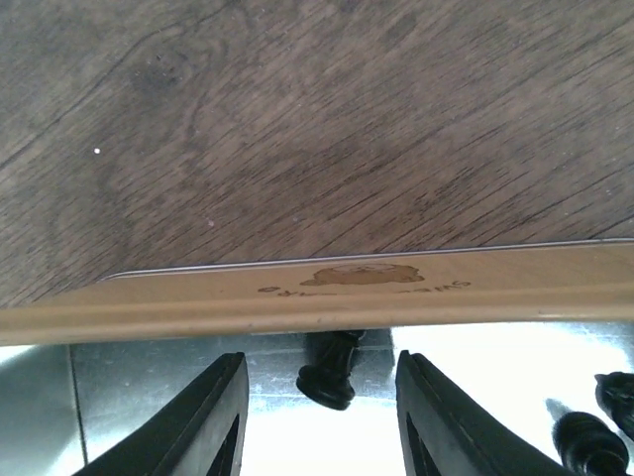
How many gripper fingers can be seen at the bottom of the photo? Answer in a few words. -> Two fingers
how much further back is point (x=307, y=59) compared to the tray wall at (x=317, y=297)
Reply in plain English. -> Looks like 4.1 cm.
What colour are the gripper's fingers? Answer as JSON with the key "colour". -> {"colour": "black"}
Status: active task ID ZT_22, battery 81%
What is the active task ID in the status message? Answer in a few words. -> ZT_22
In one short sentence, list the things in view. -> A wood-grain surface, a tray-like rim, a shiny surface below it, some dark knob-shaped objects and gripper fingers are in view.
